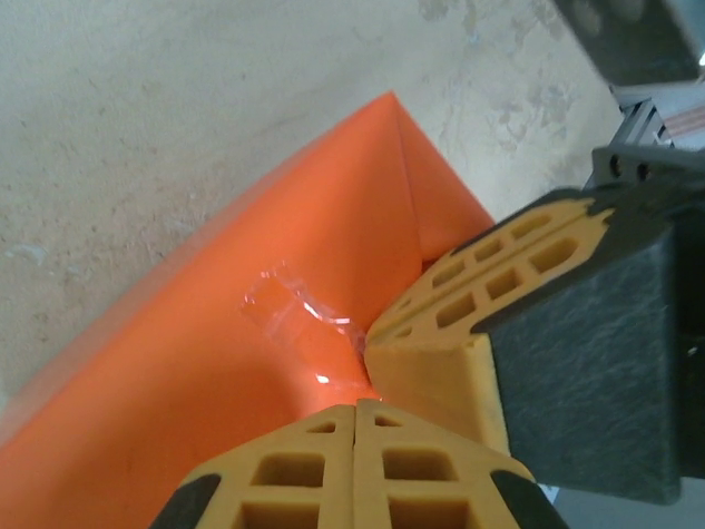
(1) Which sits closer to the camera, the spot at (442,192) or the spot at (106,213), in this frame? Tell me briefly.
Solution: Should be the spot at (442,192).
(2) As seen in the photo, which lies farther from the camera: the spot at (114,222) or the spot at (226,270)? Tell me briefly.
Solution: The spot at (114,222) is deeper.
(3) I need to know: is the spot at (637,459) nearer the camera than the spot at (113,192) is? Yes or no?
Solution: Yes
